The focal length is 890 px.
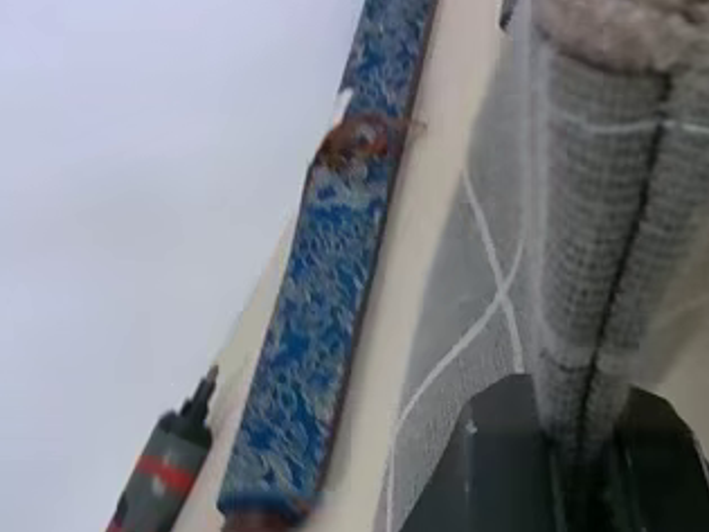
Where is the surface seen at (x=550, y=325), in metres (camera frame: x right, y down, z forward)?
(0.015, 0.005, 0.069)

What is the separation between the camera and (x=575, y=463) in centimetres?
7.2

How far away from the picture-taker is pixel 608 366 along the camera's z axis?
6.7 cm

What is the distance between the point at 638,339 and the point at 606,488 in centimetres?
1.2

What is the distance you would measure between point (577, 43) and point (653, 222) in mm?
13

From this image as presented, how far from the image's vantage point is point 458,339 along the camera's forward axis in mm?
132

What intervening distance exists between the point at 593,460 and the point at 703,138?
0.094ft

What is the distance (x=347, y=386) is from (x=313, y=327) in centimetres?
3.5

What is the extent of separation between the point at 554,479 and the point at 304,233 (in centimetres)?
41.3

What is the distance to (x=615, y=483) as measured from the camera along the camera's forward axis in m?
0.065

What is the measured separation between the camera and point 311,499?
0.385 meters

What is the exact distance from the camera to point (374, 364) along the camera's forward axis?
15.94 inches

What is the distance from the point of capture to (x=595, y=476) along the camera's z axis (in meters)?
0.070

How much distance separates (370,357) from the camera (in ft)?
1.357

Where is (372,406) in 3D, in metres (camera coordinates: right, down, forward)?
(0.008, 0.062, 0.386)

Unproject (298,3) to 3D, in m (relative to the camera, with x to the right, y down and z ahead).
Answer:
(-0.036, -0.175, 0.624)

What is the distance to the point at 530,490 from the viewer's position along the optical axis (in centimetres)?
6.5
